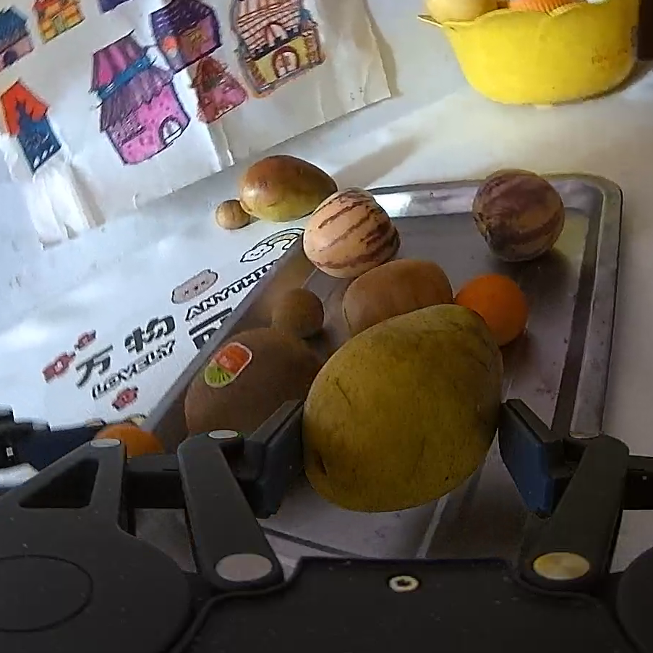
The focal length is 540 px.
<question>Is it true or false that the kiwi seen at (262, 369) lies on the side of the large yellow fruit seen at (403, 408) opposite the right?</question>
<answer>true</answer>
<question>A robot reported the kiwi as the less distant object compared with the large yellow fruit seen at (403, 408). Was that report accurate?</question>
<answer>no</answer>
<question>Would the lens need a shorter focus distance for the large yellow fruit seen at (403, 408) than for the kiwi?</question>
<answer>yes</answer>
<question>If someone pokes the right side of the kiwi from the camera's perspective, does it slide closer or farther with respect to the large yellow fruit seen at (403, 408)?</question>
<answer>farther</answer>
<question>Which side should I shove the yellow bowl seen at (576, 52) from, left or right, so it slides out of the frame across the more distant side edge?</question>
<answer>right</answer>
